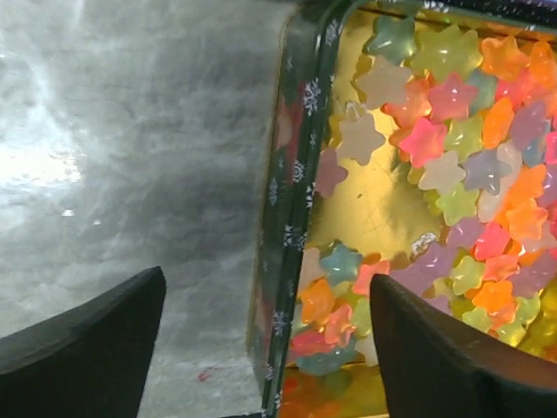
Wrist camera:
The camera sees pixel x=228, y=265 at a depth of 20.1 cm.
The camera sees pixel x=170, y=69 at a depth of 16.6 cm.
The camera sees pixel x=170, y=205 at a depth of 18.4 cm.
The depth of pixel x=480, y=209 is 21.3 cm.
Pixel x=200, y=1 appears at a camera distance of 16.1 cm.
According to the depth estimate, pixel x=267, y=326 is 18.5 cm from the camera.
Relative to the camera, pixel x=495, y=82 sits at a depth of 18.9 cm.
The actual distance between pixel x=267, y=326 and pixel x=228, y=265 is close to 3.4 cm.
